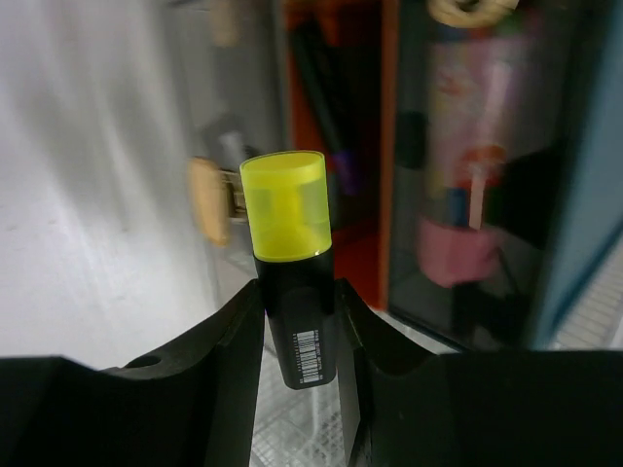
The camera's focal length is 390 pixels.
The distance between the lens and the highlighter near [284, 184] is 0.113 m.
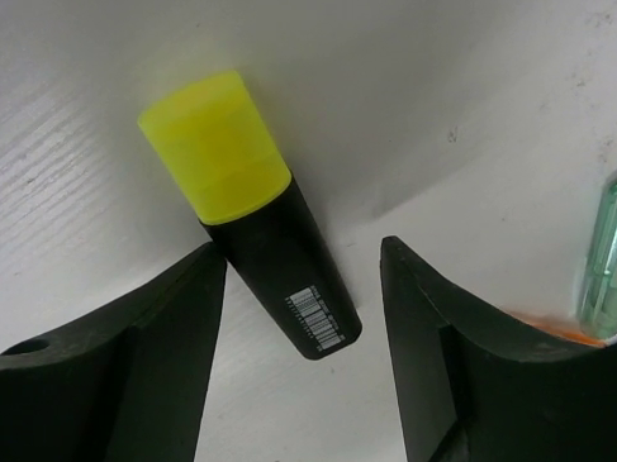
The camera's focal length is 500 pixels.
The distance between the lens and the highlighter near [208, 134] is 0.117 m.
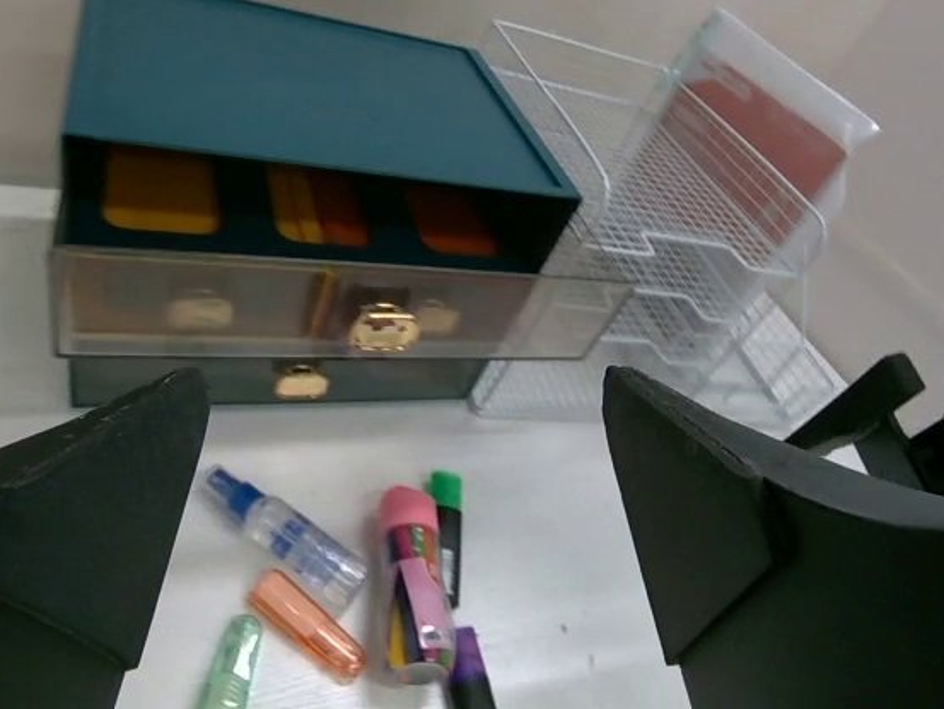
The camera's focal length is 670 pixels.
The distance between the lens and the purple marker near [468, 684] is 0.416 m.
